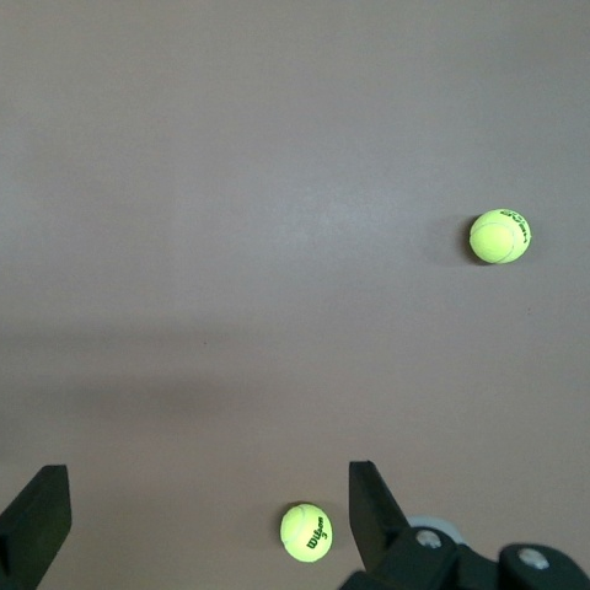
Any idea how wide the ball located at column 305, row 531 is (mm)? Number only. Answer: 68
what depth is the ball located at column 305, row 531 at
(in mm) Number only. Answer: 602
